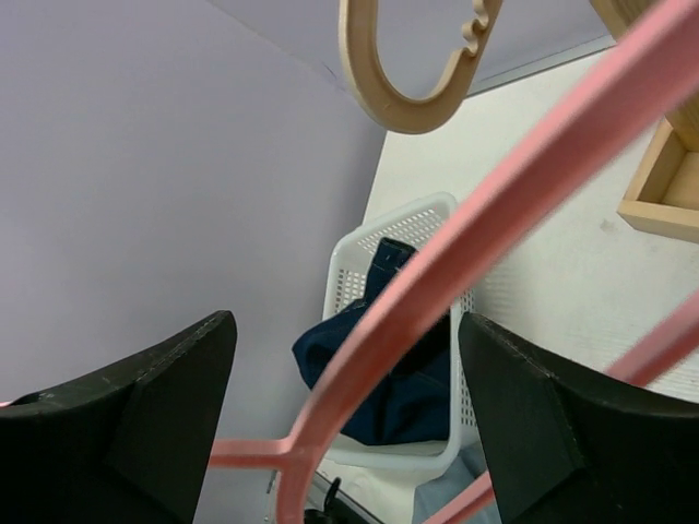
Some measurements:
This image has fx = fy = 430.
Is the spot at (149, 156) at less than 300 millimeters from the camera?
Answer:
no
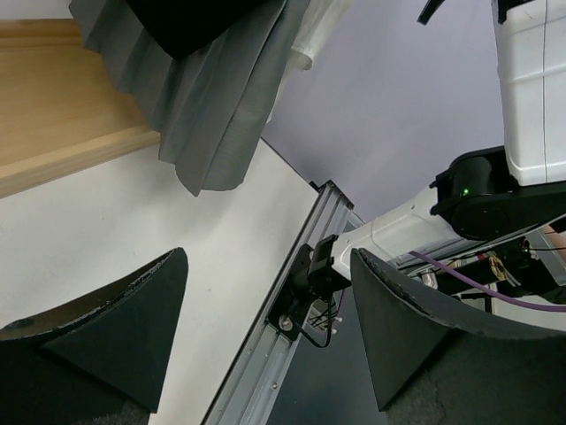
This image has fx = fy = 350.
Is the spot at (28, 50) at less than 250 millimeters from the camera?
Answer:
no
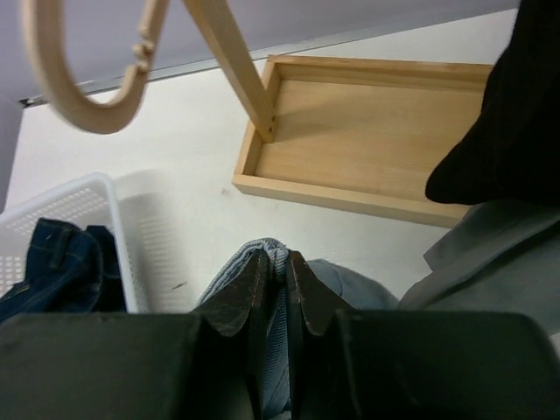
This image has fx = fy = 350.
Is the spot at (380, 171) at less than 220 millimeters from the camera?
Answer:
no
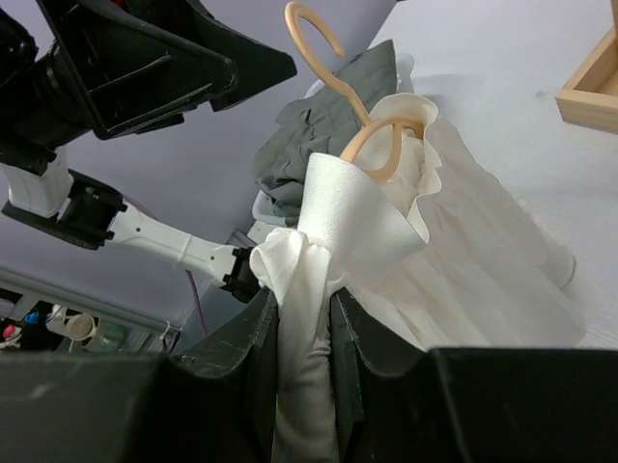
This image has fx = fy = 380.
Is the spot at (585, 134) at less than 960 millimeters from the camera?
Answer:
yes
